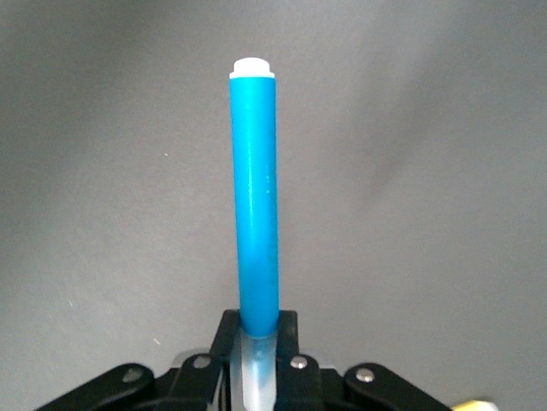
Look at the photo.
### How long is the blue marker please?
about 0.098 metres

### The blue marker width?
about 0.014 metres

### What distance is the blue marker from the camera at?
about 0.125 metres

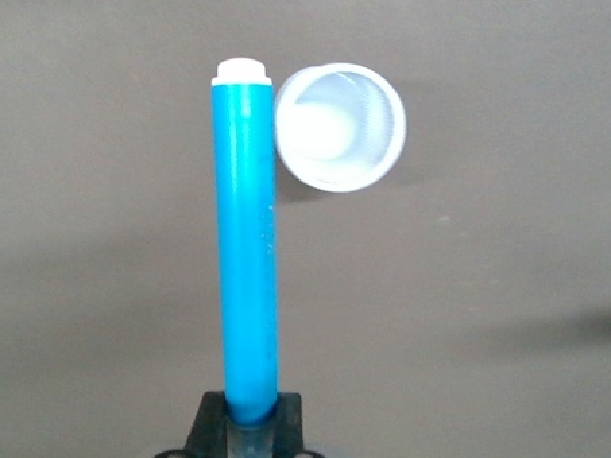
### How long is the bright blue marker please?
about 0.097 metres

### The bright blue marker width?
about 0.014 metres

### What distance is the bright blue marker from the camera at?
about 0.124 metres

